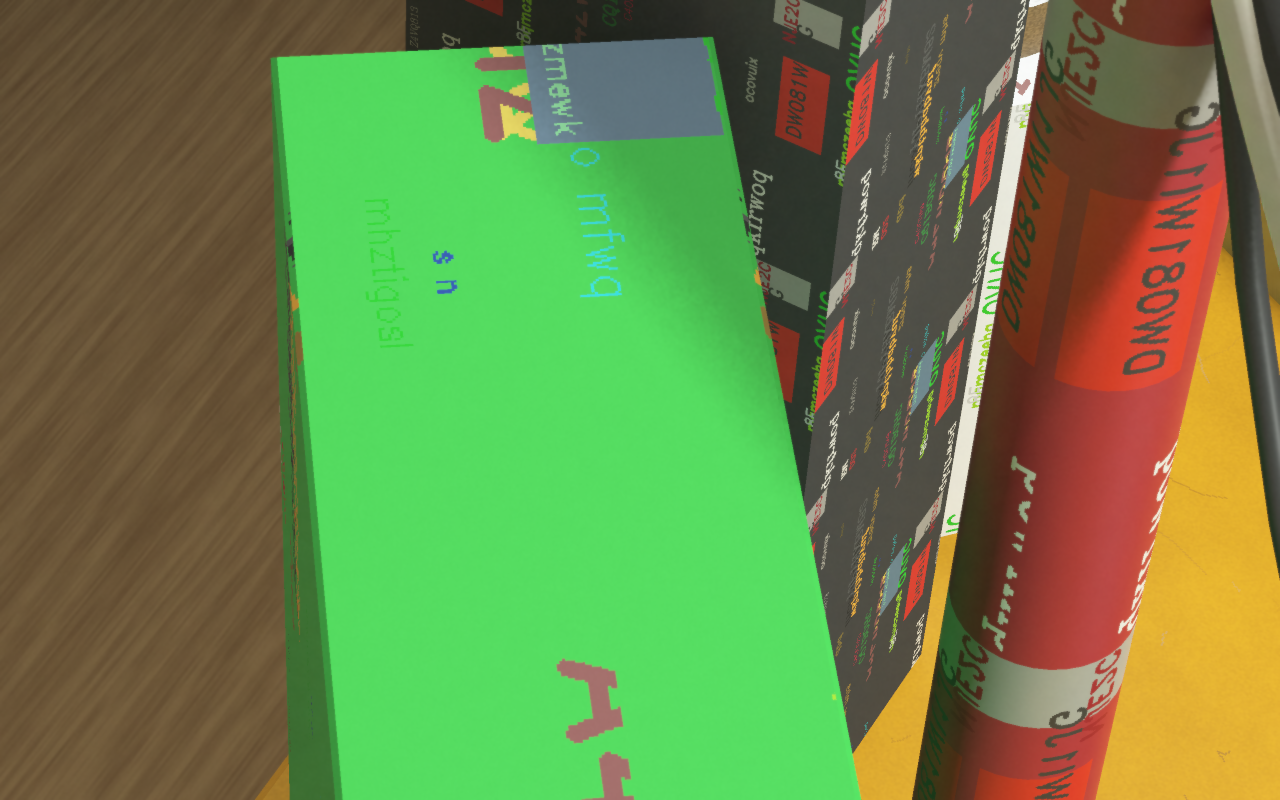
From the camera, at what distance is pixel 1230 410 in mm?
747

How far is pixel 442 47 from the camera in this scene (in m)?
0.566

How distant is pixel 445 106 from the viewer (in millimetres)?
515

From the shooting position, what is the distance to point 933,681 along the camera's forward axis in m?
0.527

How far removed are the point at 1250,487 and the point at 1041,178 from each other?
296mm

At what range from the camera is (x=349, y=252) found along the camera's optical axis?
0.497 m

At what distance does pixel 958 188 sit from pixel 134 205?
1.421m

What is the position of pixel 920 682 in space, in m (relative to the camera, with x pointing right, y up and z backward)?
(0.049, -0.050, -0.700)

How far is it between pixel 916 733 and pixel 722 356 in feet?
0.715

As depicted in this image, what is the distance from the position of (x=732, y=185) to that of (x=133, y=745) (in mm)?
1288

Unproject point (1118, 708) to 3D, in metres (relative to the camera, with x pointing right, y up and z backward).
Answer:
(0.084, -0.054, -0.699)

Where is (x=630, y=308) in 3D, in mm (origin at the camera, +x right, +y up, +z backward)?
(-1, 11, -493)

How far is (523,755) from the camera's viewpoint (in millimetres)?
446

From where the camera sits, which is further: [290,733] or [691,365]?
[290,733]

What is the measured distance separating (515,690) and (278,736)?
1.329m

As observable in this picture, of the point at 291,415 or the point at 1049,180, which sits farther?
the point at 291,415

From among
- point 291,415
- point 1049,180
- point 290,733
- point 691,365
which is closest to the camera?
point 1049,180

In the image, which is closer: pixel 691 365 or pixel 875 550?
pixel 691 365

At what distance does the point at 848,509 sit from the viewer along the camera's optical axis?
2.021 feet

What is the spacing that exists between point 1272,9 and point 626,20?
0.511ft

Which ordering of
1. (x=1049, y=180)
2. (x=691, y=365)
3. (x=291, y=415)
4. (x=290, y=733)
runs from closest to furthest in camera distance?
(x=1049, y=180)
(x=691, y=365)
(x=291, y=415)
(x=290, y=733)

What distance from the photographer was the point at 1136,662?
70.6 centimetres

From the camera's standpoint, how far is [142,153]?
200.7 cm
